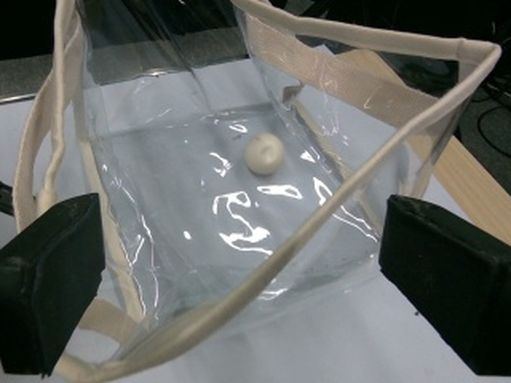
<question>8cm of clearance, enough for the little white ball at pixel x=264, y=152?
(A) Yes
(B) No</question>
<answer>(A)</answer>
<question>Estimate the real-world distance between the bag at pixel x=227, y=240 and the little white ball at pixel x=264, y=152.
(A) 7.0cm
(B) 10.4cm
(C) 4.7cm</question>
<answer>(B)</answer>
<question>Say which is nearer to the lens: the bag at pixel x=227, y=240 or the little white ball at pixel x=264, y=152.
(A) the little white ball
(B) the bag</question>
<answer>(B)</answer>
